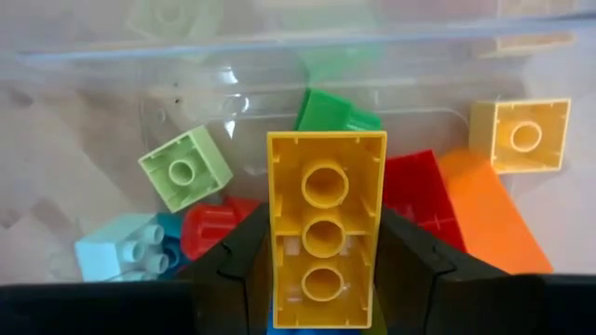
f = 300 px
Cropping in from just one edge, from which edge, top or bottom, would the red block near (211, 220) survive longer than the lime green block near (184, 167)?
top
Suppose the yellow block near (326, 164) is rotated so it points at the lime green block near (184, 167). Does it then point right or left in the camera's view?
left
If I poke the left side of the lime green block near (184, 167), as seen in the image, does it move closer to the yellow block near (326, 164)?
yes
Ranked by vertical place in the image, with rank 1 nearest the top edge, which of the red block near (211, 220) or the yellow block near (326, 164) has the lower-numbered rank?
the yellow block
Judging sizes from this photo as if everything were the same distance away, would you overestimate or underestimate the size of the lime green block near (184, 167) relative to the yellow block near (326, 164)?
underestimate
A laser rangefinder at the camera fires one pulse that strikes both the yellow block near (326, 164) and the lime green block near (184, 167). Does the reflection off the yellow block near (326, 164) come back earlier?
yes
